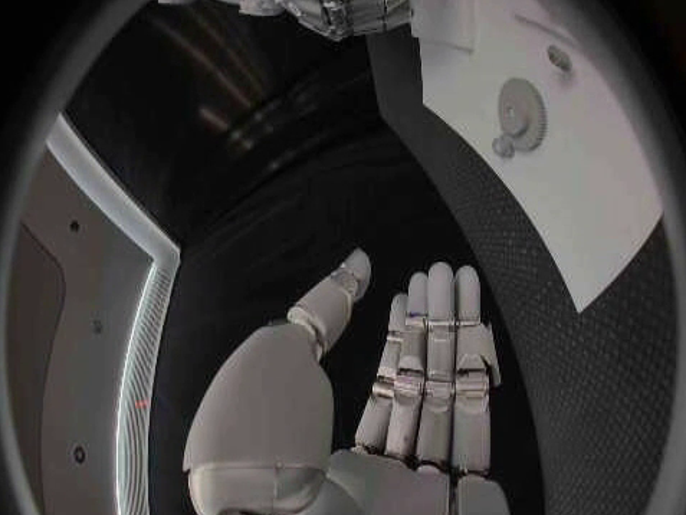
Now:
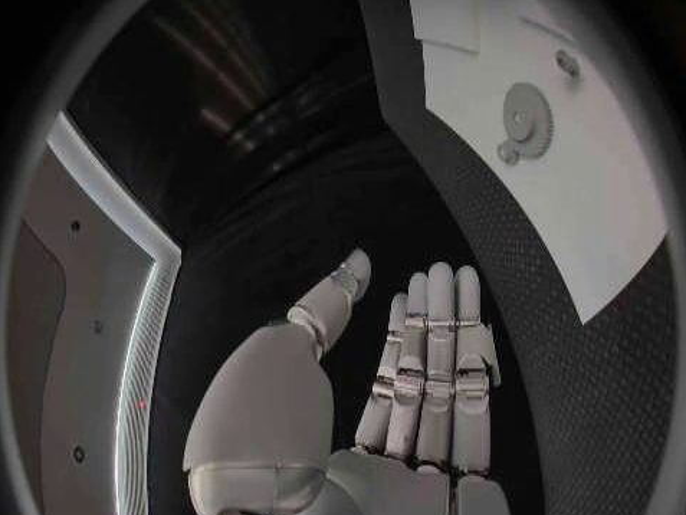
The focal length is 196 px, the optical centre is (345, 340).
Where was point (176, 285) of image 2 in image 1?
[175, 285]
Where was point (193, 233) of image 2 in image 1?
[192, 233]
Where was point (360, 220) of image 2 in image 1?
[358, 218]
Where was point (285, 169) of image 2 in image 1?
[283, 167]
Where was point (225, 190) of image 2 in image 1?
[223, 190]
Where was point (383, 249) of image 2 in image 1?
[381, 246]
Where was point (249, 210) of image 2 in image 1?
[248, 209]
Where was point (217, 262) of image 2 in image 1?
[216, 262]
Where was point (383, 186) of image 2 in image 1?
[381, 183]
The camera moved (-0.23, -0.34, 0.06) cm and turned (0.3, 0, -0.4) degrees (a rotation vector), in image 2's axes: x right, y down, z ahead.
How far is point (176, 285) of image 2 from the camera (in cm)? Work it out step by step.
Same point in image 1: (175, 285)
Lens distortion: too large to triangulate
Estimated depth ≈ 132.2 cm
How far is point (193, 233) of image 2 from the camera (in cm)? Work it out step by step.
Same point in image 1: (192, 233)
Lens distortion: too large to triangulate
Estimated depth ≈ 137.4 cm
